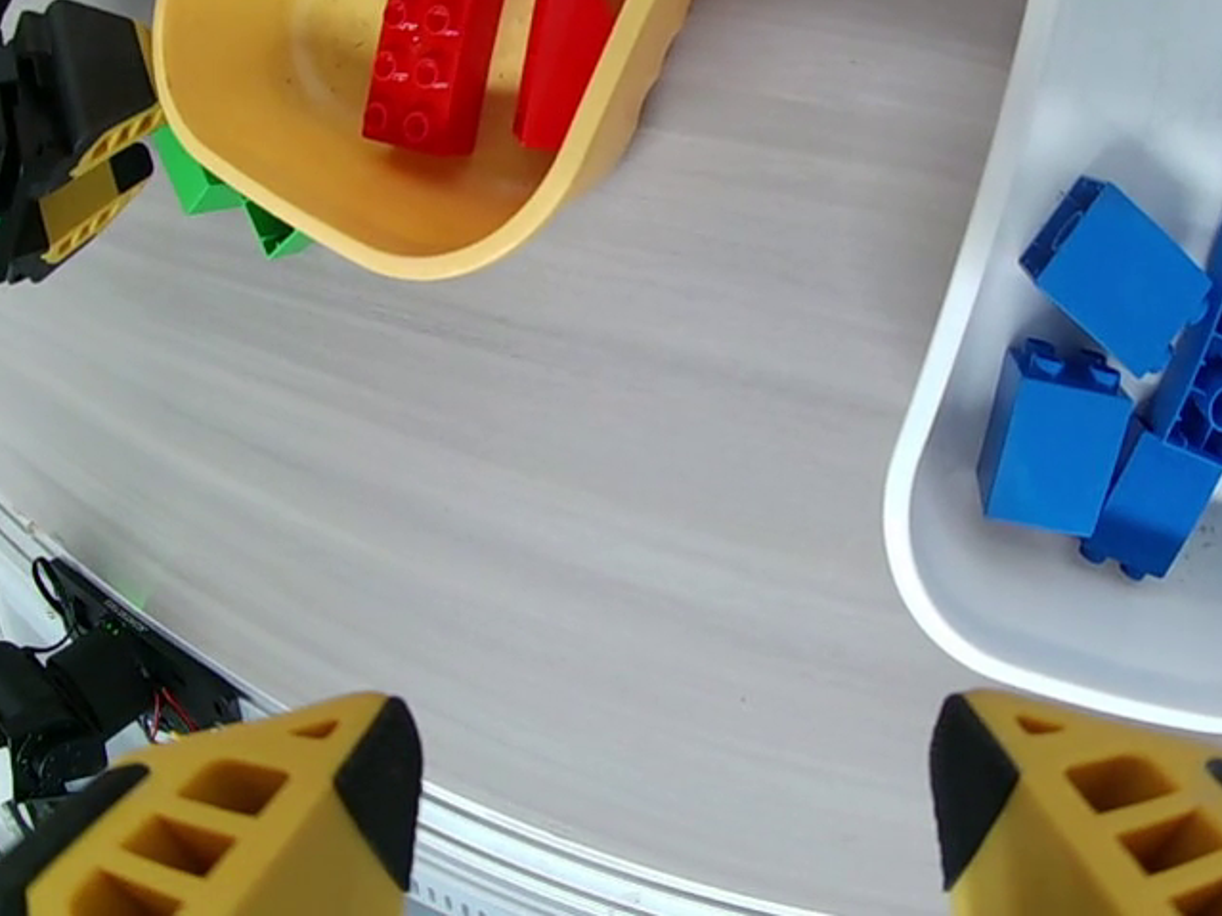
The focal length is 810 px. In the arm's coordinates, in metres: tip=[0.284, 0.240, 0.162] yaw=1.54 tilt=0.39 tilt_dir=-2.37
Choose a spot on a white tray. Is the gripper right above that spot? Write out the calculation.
White tray: pixel (1003, 329)
Spot straight below the gripper: (846, 409)
Gap right in the picture ≈ 0.043 m
Gap up in the picture ≈ 0.026 m
Picture right, in the arm's axes = (cos(yaw), sin(yaw)) = (cos(1.54), sin(1.54)) = (0.031, 1.000)
Picture up, in the arm's axes = (-sin(yaw), cos(yaw)) = (-1.000, 0.031)
Move = gap right · picture right + gap up · picture up = 0.043 · (0.031, 1.000) + 0.026 · (-1.000, 0.031) = (-0.025, 0.044) m
Target = tip + move = (0.284, 0.240) + (-0.025, 0.044) = (0.259, 0.284) m
Length of the move = √((-0.025)² + 0.044²) = 0.051 m
Lined up (within 0.02 m)? 0.051 ≥ 0.02, so no
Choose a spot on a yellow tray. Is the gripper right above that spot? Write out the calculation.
Yellow tray: pixel (295, 194)
Spot straight below the gripper: (846, 409)
Gap right in the picture ≈ -0.139 m
Gap up in the picture ≈ 0.067 m
Picture right, in the arm's axes = (cos(yaw), sin(yaw)) = (cos(1.54), sin(1.54)) = (0.031, 1.000)
Picture up, in the arm's axes = (-sin(yaw), cos(yaw)) = (-1.000, 0.031)
Move = gap right · picture right + gap up · picture up = -0.139 · (0.031, 1.000) + 0.067 · (-1.000, 0.031) = (-0.071, -0.137) m
Target = tip + move = (0.284, 0.240) + (-0.071, -0.137) = (0.213, 0.103) m
Length of the move = √((-0.071)² + (-0.137)²) = 0.154 m
Lined up (within 0.02 m)? 0.154 ≥ 0.02, so no
